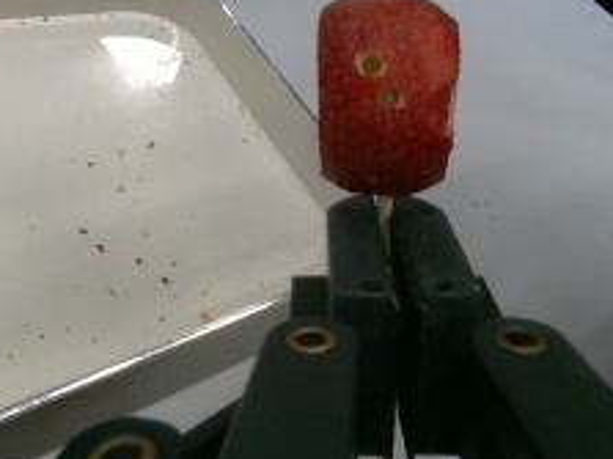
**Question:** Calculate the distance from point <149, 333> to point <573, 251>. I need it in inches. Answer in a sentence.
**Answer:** The distance separating point <149, 333> and point <573, 251> is roughly 6.7 inches.

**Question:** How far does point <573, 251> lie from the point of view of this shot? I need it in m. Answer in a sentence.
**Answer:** Point <573, 251> sits 0.239 metres from the camera.

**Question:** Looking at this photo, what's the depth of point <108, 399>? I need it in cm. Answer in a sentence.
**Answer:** The distance between the lens and point <108, 399> is 14.4 centimetres.

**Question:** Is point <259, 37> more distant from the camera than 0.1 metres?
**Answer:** Yes.

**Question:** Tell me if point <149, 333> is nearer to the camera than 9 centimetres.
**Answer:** No.

